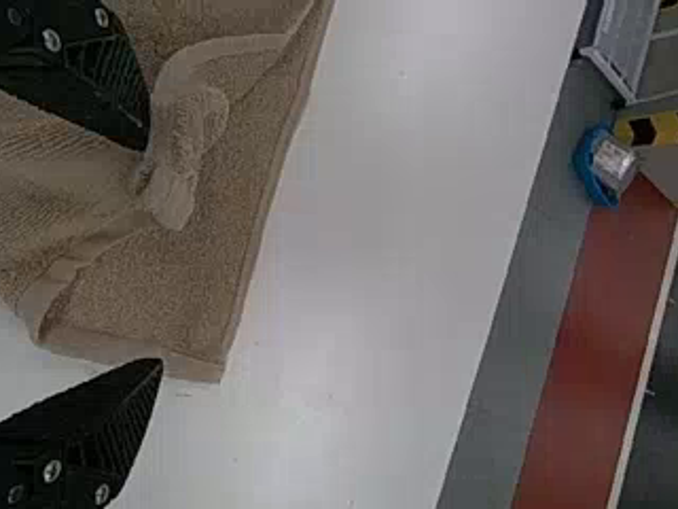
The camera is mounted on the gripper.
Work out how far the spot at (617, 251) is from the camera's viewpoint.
Around 217.5 centimeters.
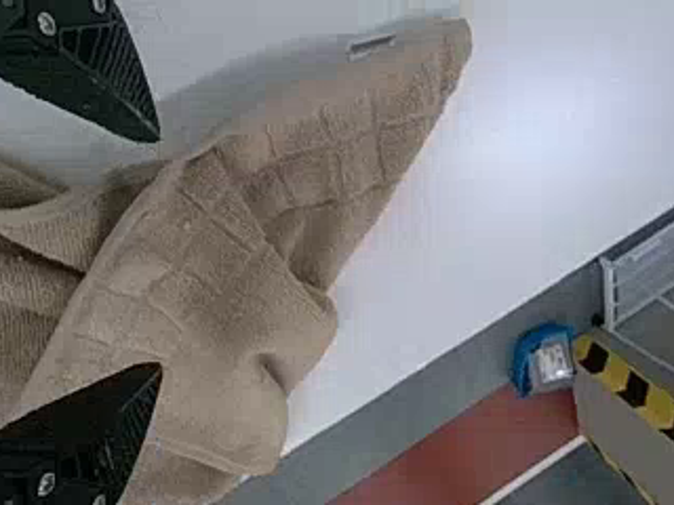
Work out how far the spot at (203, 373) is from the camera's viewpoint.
Around 25.6 centimeters.
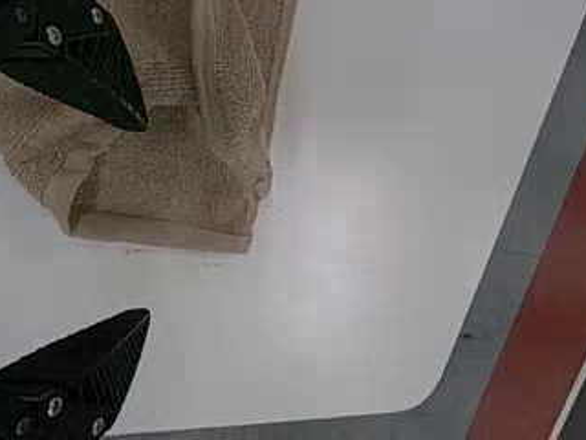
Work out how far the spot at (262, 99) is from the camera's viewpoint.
Around 23.7 centimeters.
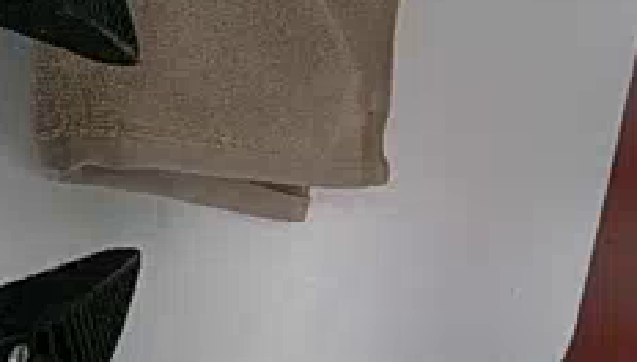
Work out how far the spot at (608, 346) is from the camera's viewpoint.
Around 222.8 centimeters.
